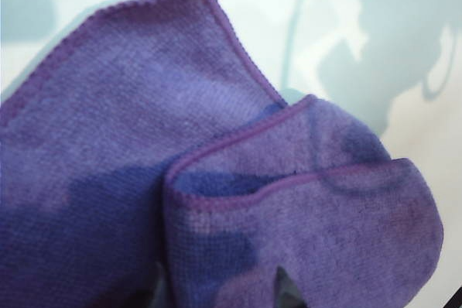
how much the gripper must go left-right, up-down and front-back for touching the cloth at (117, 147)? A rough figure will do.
36 mm left; 21 mm up; 35 mm forward.

